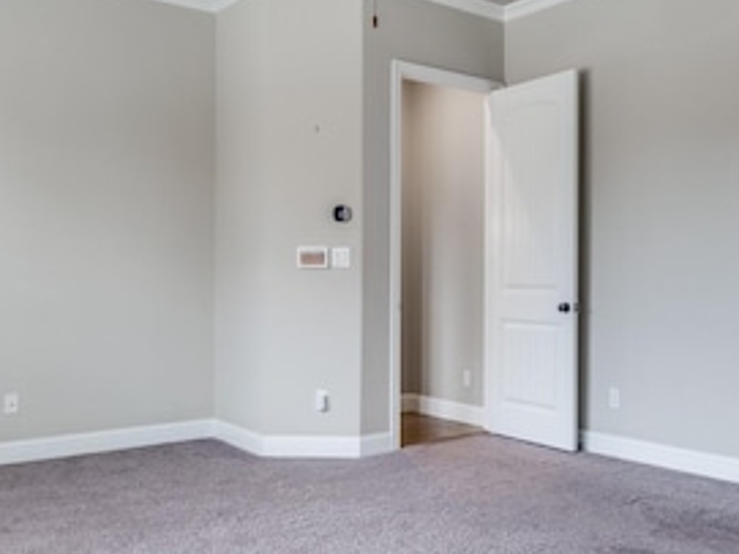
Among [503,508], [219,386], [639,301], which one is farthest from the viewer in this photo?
[219,386]

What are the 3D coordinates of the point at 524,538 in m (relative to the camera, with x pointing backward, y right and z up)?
(-3.39, 0.67, -1.11)

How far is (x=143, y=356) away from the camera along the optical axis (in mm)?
5592

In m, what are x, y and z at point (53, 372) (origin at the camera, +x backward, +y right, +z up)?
(-5.28, -1.86, -0.59)

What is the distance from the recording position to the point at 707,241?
14.2 feet

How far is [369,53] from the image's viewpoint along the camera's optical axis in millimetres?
5157

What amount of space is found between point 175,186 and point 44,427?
5.60 ft

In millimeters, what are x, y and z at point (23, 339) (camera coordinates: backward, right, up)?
(-5190, -1990, -380)

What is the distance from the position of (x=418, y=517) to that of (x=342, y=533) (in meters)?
0.39

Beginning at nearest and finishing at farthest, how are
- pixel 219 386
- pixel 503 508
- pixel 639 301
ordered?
pixel 503 508
pixel 639 301
pixel 219 386

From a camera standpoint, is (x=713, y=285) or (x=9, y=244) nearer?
(x=713, y=285)

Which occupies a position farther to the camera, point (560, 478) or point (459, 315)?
point (459, 315)

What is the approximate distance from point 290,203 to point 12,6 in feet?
6.30

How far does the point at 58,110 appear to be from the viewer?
5.32 metres

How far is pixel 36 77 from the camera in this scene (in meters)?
5.26

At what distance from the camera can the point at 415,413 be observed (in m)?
6.73

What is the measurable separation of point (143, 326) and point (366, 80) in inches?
84.4

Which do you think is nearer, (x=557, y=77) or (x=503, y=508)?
(x=503, y=508)

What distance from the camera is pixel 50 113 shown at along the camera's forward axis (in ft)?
17.4

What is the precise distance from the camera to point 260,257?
5.33 meters

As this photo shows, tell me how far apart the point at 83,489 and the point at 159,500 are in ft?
1.65

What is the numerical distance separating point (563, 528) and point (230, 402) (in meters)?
2.76

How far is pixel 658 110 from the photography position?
4.65 metres
